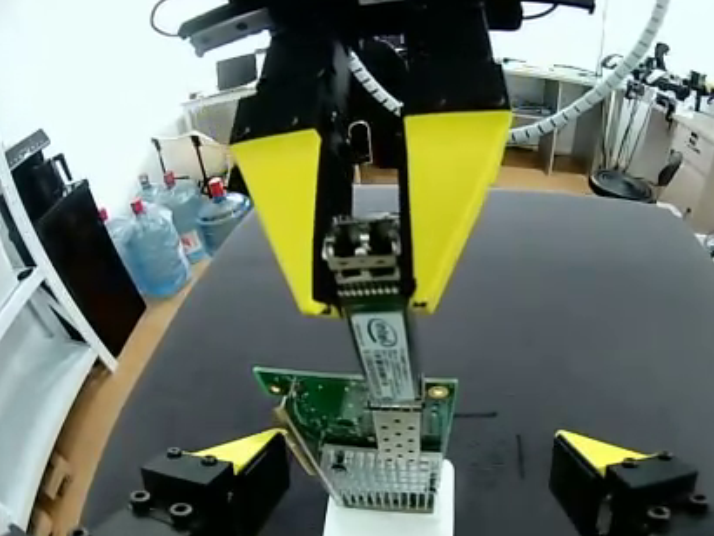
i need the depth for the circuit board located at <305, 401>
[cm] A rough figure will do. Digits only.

13

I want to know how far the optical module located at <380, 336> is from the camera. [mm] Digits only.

96

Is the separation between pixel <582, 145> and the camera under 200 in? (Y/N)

Y

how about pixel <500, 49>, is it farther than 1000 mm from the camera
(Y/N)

Y

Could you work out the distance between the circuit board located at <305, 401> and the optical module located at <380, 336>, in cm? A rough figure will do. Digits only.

5

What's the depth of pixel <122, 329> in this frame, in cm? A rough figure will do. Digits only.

144

